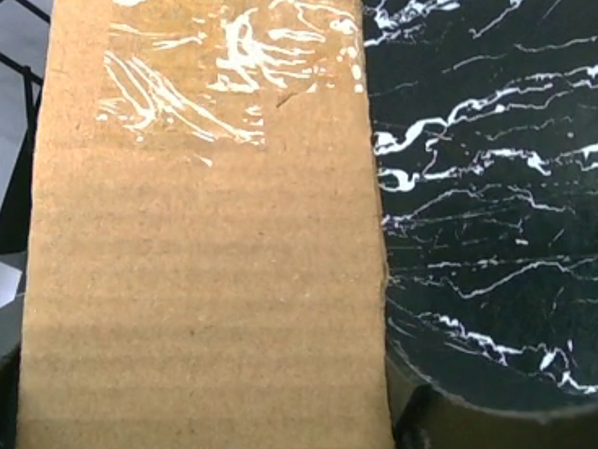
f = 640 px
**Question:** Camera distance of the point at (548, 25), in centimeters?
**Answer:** 52.2 cm

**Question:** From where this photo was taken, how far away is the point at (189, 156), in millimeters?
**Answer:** 90 mm

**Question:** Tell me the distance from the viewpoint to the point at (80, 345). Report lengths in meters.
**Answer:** 0.081 m

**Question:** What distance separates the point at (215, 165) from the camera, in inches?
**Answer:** 3.6 in

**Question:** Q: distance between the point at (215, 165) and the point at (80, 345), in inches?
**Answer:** 1.2 in

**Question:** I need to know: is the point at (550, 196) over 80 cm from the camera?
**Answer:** no

